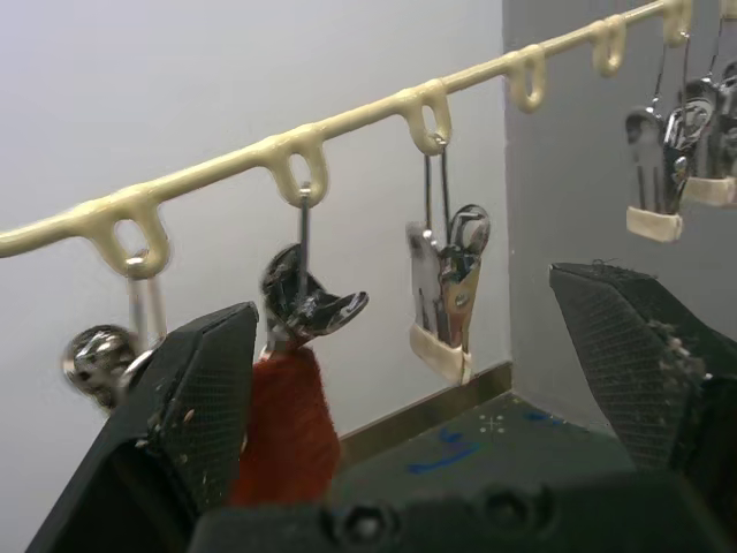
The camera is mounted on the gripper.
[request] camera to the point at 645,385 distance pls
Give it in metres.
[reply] It's 0.072 metres away.
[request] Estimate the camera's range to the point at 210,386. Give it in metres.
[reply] It's roughly 0.079 metres from the lens.
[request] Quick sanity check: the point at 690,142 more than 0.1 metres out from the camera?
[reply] Yes.
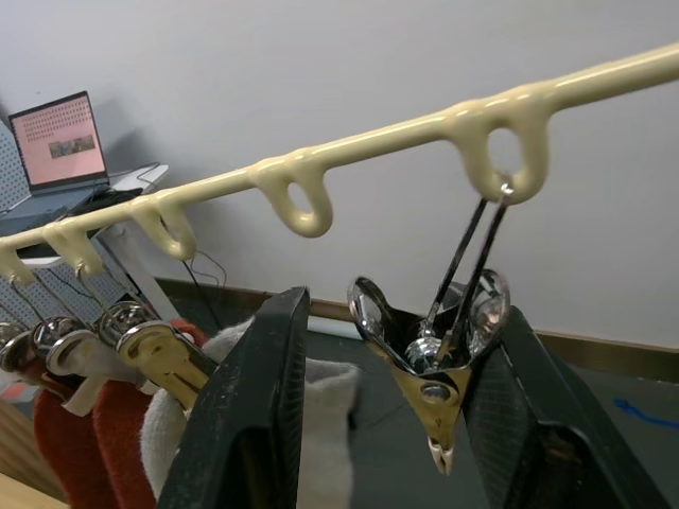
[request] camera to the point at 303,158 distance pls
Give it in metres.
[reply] It's 0.078 metres away.
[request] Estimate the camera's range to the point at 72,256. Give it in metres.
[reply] It's roughly 0.110 metres from the lens.
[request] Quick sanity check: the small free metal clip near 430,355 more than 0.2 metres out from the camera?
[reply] No.
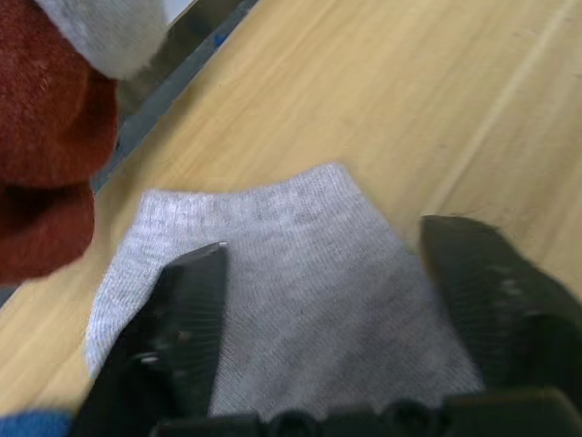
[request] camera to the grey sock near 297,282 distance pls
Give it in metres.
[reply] It's 0.105 metres away.
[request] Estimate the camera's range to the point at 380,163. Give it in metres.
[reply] It's roughly 0.119 metres from the lens.
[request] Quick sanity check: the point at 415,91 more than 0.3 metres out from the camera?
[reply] No.
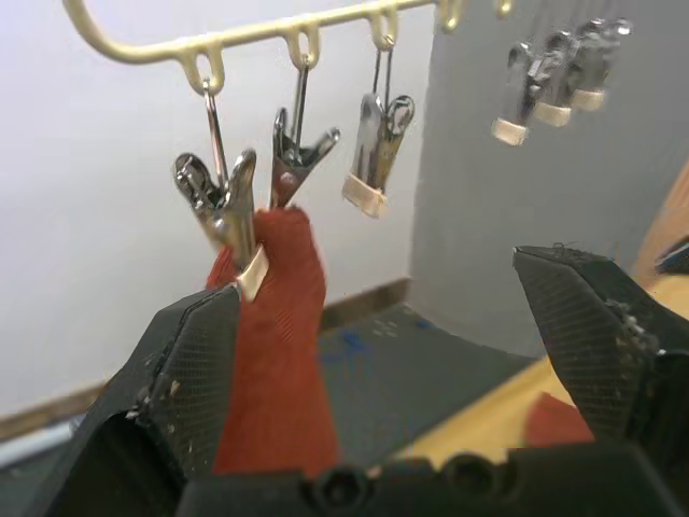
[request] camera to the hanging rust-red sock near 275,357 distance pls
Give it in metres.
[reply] It's 0.126 metres away.
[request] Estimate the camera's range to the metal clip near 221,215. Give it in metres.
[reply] It's roughly 0.119 metres from the lens.
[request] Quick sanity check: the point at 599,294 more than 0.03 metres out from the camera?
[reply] Yes.
